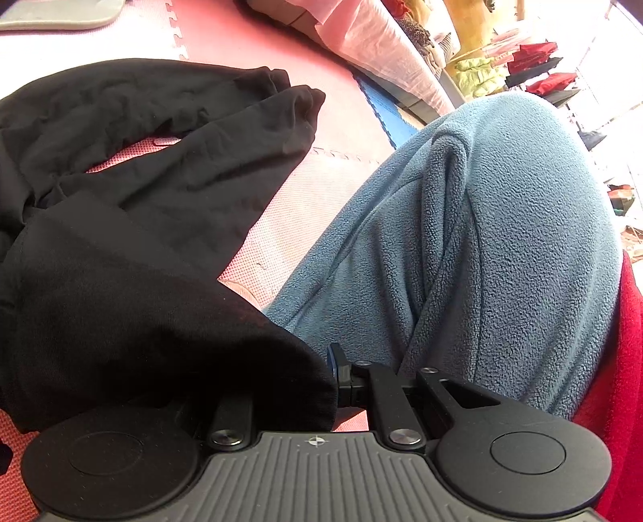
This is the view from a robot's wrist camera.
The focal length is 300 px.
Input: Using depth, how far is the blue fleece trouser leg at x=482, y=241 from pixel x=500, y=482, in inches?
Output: 6.3
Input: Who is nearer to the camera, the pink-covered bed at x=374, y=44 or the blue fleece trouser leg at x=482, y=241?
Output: blue fleece trouser leg
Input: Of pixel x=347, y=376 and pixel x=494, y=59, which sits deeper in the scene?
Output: pixel x=494, y=59
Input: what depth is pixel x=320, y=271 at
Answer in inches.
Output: 9.8
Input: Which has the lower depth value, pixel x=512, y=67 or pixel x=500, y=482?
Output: pixel x=500, y=482
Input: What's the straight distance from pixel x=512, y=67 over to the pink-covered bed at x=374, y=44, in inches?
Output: 69.3
